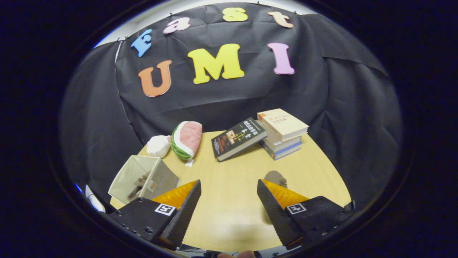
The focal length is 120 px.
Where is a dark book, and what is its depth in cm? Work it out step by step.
Location: (237, 138)
Edge pixels: (213, 152), (261, 125)
Size in pixels = sqrt((261 - 213)^2 + (152 - 125)^2) = 55 px
Real size: about 26.5 cm
Distance = focal length * real size / size in pixels = 120 * 26.5 / 55 = 57.8 cm
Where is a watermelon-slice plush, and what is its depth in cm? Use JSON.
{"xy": [186, 139], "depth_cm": 53.8}
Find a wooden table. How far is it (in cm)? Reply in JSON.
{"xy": [229, 200], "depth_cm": 32.2}
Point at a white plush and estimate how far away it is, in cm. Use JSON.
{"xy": [158, 145], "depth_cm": 54.1}
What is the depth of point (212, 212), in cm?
27.7
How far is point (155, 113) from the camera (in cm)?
79.9
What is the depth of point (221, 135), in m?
0.605
